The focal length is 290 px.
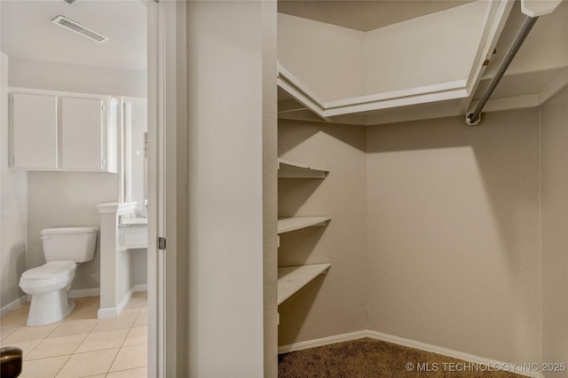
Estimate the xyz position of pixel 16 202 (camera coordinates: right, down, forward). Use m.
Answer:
(-2.75, 0.14, 2.93)

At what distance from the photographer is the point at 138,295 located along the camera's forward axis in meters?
3.33

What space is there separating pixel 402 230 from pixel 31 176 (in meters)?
3.79

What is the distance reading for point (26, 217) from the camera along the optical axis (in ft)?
10.0

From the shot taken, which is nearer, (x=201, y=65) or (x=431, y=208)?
(x=201, y=65)

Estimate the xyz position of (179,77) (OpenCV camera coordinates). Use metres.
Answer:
(-0.48, -0.52, 1.33)

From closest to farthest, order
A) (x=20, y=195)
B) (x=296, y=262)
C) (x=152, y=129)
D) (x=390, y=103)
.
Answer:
1. (x=152, y=129)
2. (x=390, y=103)
3. (x=296, y=262)
4. (x=20, y=195)

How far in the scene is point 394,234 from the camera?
2.25 m

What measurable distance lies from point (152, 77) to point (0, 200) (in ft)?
8.54

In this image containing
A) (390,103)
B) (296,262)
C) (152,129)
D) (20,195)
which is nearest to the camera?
(152,129)

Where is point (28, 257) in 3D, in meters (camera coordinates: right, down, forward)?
(-2.72, 0.73, 3.04)

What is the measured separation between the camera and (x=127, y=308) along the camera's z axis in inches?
117

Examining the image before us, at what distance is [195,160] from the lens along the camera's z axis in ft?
4.48

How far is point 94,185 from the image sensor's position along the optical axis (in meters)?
3.31

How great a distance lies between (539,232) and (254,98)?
1.94 meters

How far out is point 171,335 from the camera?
1309mm

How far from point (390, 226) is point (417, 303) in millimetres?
601

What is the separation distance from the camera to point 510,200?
6.15 feet

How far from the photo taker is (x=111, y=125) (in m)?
3.25

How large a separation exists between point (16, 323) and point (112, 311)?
0.76 m

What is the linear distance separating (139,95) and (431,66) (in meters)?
3.07

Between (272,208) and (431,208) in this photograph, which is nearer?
(272,208)
